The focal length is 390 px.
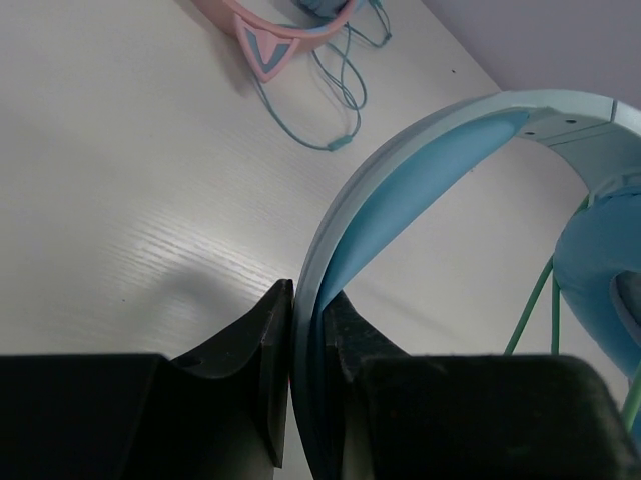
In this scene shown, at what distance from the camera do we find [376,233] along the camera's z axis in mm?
115

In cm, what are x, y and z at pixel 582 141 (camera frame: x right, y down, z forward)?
(8.8, -3.6, 13.2)

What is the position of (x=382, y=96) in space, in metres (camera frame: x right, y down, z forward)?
(0.061, -0.155, 0.406)

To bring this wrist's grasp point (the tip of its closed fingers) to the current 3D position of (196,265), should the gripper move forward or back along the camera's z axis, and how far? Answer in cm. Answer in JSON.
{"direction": "forward", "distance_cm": 9.9}

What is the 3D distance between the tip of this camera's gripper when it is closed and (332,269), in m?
0.038

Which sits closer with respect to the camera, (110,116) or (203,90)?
(110,116)

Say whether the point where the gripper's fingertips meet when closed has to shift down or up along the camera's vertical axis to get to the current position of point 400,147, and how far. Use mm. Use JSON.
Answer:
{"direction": "up", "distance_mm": 44}

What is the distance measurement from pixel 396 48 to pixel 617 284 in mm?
365

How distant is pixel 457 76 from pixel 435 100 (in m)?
0.080

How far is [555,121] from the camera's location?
12.1 cm

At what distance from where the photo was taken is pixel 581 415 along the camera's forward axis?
0.031 metres

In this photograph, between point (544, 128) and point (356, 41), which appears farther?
point (356, 41)

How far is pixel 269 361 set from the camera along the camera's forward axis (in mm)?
83

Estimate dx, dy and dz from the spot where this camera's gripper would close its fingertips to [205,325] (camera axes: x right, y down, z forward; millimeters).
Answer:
(-67, 33, 93)

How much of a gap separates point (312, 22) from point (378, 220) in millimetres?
320

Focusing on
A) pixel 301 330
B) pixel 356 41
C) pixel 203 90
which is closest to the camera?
pixel 301 330

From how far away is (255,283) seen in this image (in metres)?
0.271

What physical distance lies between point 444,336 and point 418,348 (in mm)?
41

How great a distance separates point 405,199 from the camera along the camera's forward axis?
0.116 metres

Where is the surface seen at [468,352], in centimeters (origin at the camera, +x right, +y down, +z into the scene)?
(14.7, 10.9, 39.7)

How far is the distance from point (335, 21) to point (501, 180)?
0.320 metres

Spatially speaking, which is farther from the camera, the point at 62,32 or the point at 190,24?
the point at 190,24

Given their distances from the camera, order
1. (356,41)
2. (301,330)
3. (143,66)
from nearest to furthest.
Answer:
1. (301,330)
2. (143,66)
3. (356,41)

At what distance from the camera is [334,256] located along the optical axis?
0.113 meters

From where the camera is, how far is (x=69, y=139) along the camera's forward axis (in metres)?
0.220

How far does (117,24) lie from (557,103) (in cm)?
26.5

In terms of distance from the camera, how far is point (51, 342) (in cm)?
19.4
